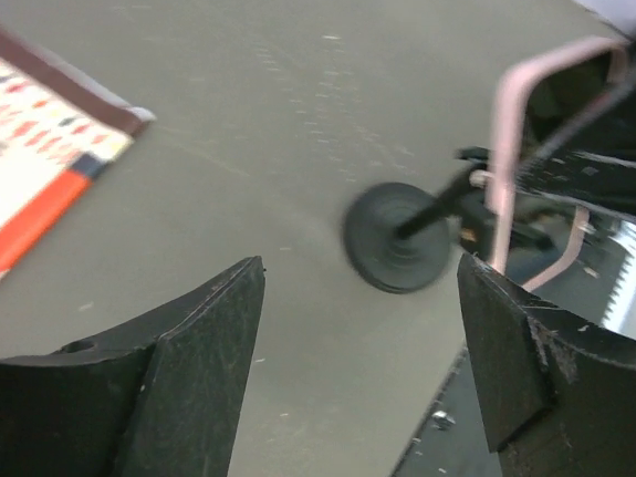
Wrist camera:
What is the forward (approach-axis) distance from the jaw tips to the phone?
3.9 inches.
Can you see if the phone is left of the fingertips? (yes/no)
No.
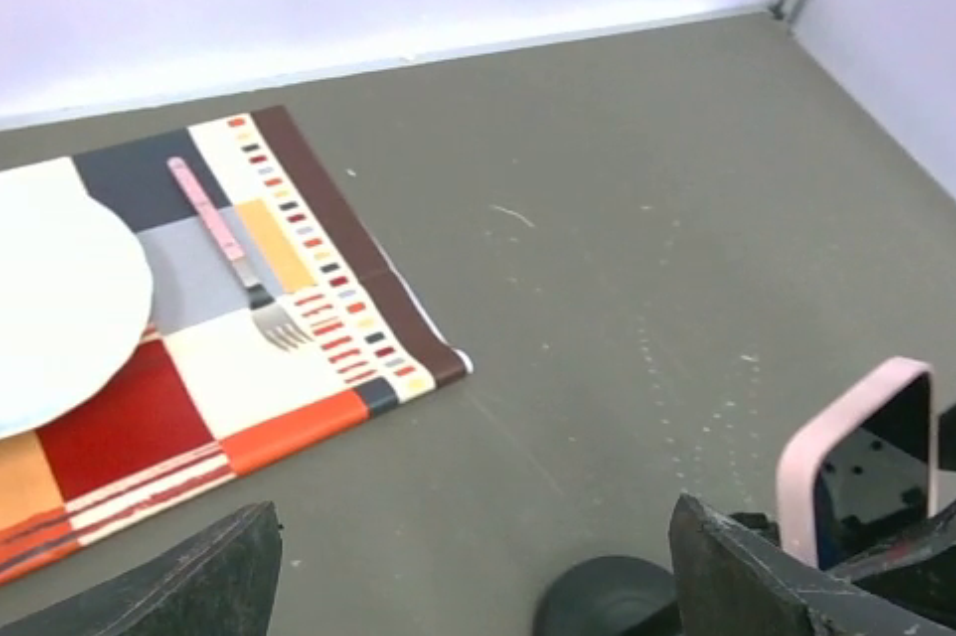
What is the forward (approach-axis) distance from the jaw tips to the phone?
2.6 inches.
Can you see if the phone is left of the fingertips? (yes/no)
No.
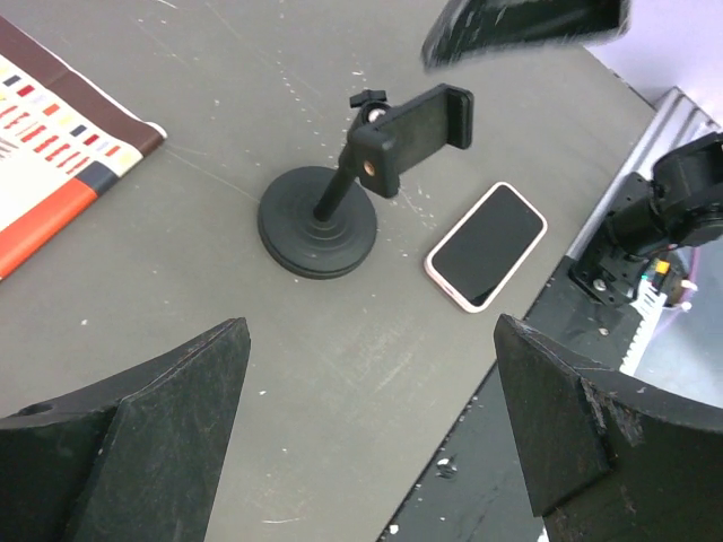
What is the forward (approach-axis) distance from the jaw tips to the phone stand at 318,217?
8.4 inches.
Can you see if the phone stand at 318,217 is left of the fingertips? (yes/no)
Yes.
